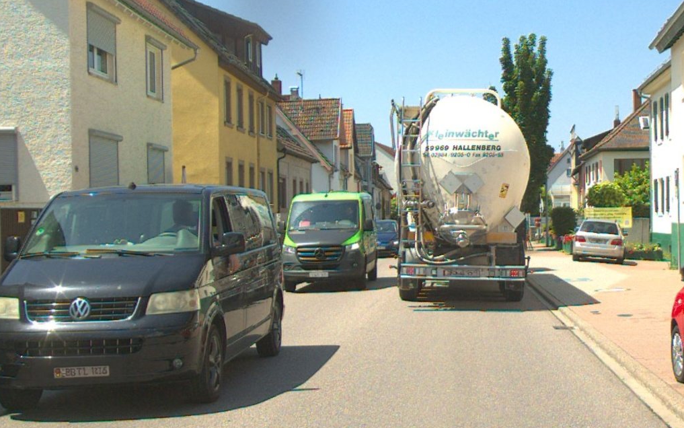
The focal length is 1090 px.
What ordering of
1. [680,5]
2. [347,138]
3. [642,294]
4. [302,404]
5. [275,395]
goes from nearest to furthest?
[302,404] → [275,395] → [642,294] → [680,5] → [347,138]

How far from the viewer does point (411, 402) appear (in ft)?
31.2

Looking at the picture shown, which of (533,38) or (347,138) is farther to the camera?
(347,138)

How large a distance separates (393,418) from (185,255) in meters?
2.66

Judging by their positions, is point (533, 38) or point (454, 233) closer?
point (454, 233)

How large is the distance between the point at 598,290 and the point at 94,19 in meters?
12.8

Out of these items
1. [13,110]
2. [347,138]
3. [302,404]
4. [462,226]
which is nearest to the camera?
[302,404]

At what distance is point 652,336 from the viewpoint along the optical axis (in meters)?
14.0

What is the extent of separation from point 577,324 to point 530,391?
6804 mm

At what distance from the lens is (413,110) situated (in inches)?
782

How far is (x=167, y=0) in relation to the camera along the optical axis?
1739 inches

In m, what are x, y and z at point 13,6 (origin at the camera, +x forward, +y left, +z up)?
(24.35, 7.01, 4.25)

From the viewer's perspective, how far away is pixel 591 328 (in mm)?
15370

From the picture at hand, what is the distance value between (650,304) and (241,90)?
25.9 metres

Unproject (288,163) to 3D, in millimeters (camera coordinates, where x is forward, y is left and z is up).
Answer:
(52845, 2506, 2333)

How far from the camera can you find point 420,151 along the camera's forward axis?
63.4 ft

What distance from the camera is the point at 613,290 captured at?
896 inches

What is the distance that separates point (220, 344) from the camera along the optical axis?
9885mm

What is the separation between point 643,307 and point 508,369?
753 centimetres

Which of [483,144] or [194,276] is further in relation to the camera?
[483,144]

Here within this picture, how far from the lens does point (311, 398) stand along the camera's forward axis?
9618 millimetres

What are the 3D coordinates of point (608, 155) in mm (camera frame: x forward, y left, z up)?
(74958, -18712, 3951)

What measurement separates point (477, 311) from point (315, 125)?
173ft
